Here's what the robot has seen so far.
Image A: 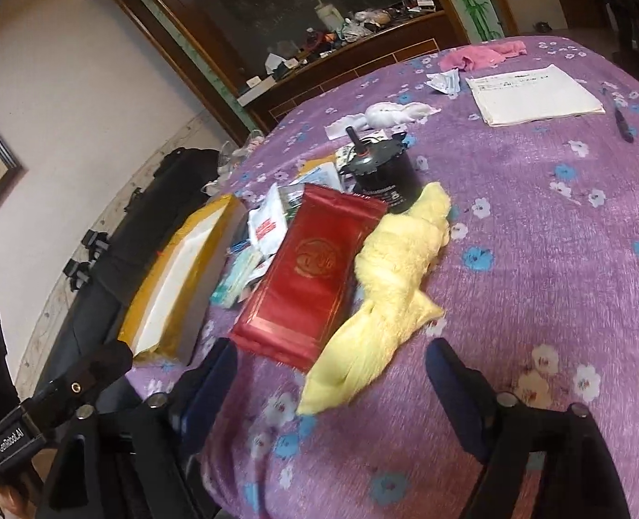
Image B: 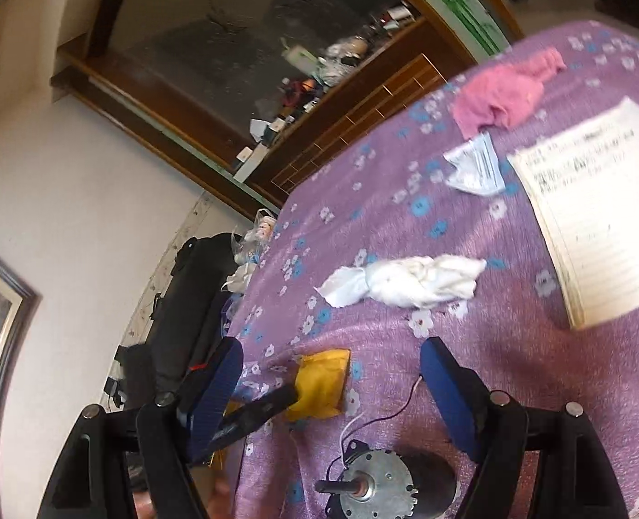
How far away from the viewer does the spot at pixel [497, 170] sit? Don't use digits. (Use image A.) twenty-two centimetres
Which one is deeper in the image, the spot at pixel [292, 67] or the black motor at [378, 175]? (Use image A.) the spot at pixel [292, 67]
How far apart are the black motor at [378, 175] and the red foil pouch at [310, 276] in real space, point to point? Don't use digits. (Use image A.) eleven centimetres
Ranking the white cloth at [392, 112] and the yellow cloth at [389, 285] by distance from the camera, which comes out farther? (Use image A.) the white cloth
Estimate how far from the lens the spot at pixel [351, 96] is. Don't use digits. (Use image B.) ninety-six centimetres
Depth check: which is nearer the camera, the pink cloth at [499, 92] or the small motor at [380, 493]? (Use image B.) the small motor
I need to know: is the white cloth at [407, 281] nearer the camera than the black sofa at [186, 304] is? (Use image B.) yes
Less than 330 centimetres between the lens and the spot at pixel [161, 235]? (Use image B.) yes
